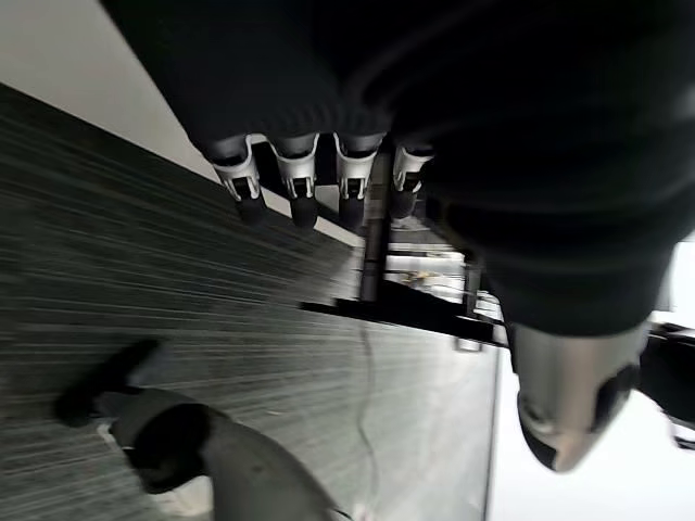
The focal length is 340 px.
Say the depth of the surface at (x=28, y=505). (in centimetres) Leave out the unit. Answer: 49.4
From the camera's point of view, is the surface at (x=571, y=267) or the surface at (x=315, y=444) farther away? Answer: surface at (x=315, y=444)
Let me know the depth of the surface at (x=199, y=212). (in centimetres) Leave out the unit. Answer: 64.9
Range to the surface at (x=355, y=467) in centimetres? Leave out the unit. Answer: 118.4
